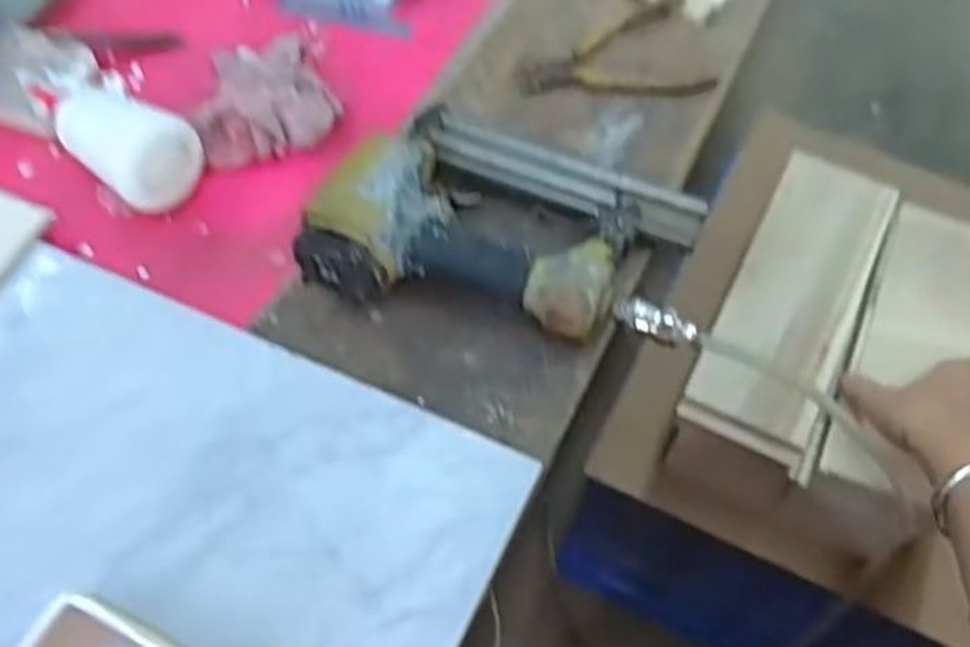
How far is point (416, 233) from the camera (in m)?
0.534
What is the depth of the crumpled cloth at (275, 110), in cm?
63.8
